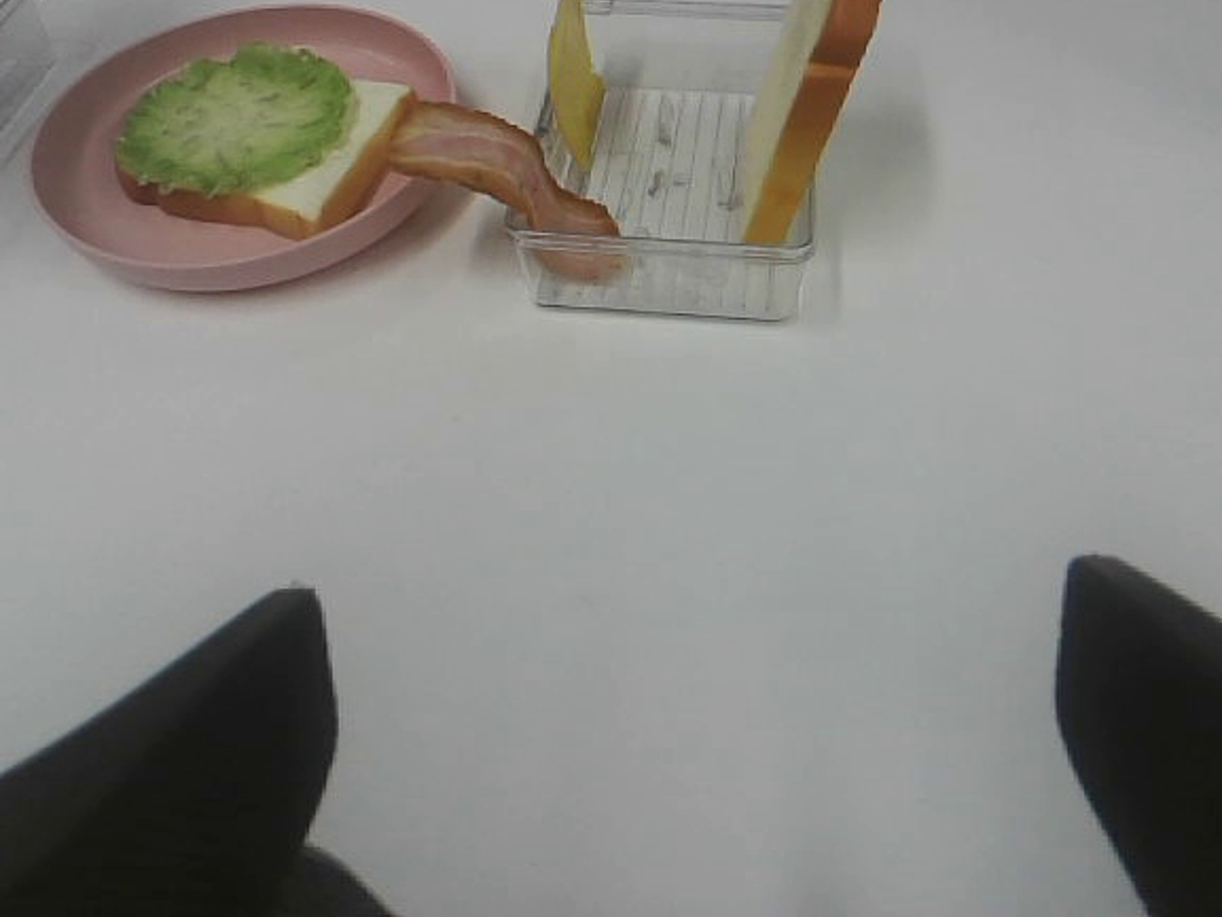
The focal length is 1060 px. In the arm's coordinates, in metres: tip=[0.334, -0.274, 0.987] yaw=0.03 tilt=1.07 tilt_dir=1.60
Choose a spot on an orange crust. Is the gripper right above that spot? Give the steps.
Orange crust: pixel (850, 26)
Going straight down, the gripper lands: below the image
Error right in the image ≈ 0.072 m
Error up in the image ≈ 0.306 m
Image right, in the arm's axes = (cos(yaw), sin(yaw)) = (cos(0.03), sin(0.03)) = (1.000, 0.030)
Image up, in the arm's axes = (-sin(yaw), cos(yaw)) = (-0.030, 1.000)
Move = error right × image right + error up × image up = 0.072 × (1.000, 0.030) + 0.306 × (-0.030, 1.000) = (0.063, 0.308) m
New position = tip + move = (0.334, -0.274) + (0.063, 0.308) = (0.397, 0.034) m
Length of the move = √(0.063² + 0.308²) = 0.314 m
Lined up (within 0.02 m)? 0.314 ≥ 0.02, so no
